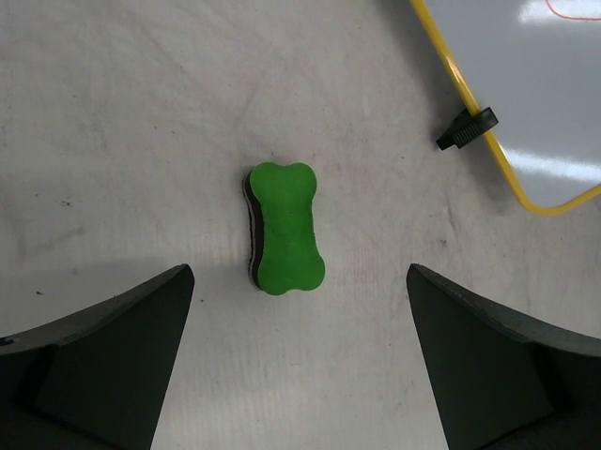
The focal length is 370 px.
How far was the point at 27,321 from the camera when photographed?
163 mm

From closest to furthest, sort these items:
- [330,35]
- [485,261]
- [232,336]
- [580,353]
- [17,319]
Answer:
[580,353] < [17,319] < [232,336] < [330,35] < [485,261]

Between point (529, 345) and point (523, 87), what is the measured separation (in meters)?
0.23

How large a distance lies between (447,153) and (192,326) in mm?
216

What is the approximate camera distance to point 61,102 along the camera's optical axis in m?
0.17

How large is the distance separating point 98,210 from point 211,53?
0.10 m

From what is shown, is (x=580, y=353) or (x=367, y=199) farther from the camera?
(x=367, y=199)

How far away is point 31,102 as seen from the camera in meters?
0.17

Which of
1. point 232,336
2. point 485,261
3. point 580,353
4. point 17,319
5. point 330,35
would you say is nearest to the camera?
point 580,353

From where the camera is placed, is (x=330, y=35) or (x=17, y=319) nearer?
(x=17, y=319)

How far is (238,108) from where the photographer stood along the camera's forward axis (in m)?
0.21

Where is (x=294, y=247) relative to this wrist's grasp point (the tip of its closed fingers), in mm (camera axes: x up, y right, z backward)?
(8, -3, -51)

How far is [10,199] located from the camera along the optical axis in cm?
16.3

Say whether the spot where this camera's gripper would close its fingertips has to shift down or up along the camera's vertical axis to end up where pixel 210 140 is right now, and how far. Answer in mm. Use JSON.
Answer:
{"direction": "up", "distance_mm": 67}

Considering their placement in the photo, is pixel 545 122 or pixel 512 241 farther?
pixel 512 241

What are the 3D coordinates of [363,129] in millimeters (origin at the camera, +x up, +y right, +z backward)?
(67, 41, -244)

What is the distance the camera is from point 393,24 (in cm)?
25.9

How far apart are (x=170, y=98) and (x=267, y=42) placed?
68 mm

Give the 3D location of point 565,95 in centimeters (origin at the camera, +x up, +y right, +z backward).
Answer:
(9.0, 17.4, -24.1)

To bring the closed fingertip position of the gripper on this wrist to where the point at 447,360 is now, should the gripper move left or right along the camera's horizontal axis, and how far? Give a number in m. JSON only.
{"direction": "right", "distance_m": 0.045}

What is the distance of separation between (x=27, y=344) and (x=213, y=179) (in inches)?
5.51

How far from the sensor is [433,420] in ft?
0.84

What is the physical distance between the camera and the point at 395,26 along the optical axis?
10.20 inches

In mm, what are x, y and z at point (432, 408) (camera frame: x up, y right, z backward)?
(-125, 91, -257)

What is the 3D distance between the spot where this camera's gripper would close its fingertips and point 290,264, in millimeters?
51

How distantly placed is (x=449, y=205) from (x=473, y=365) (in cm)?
19.9

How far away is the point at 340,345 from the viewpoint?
23.0 centimetres
